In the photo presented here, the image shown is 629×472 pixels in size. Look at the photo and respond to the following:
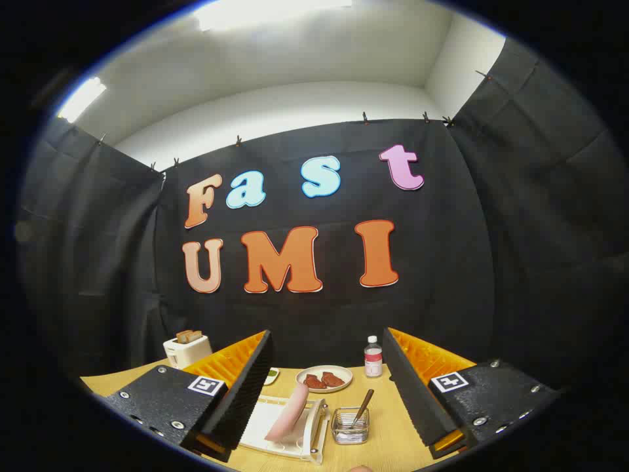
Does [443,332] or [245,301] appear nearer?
[443,332]

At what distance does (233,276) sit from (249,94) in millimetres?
2137

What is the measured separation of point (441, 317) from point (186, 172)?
5.448 ft

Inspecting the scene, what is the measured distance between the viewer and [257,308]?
841mm

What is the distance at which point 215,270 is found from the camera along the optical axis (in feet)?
3.043

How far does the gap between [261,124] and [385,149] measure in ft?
3.608

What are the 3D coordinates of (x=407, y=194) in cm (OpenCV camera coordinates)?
(39.6, -20.9, 84.9)

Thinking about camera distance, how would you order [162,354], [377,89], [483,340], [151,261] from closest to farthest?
[483,340], [162,354], [151,261], [377,89]

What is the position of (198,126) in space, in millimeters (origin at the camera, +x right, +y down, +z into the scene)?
(-1148, -1230, 1608)

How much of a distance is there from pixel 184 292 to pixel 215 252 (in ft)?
1.049

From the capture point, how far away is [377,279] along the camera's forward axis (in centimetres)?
77.9

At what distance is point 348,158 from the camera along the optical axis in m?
0.957

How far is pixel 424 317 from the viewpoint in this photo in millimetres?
703

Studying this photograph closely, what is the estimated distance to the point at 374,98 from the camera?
1.504 metres

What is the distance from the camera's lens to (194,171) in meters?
1.159

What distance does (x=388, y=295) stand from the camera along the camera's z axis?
29.71 inches

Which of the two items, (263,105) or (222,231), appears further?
(263,105)
